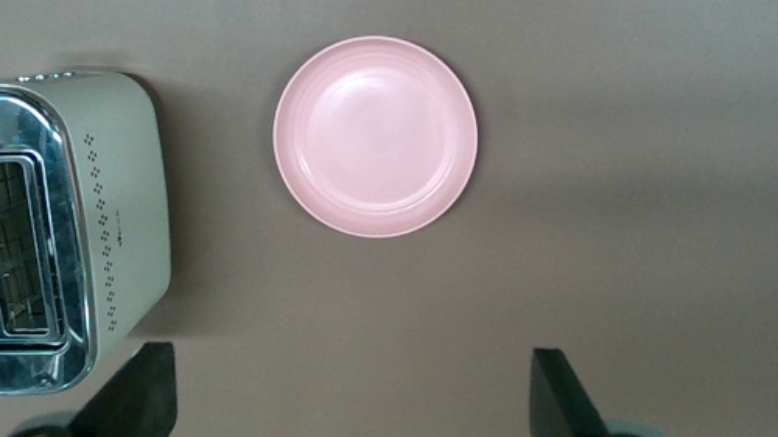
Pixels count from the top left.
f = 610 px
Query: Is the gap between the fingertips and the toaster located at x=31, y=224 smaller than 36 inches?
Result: Yes
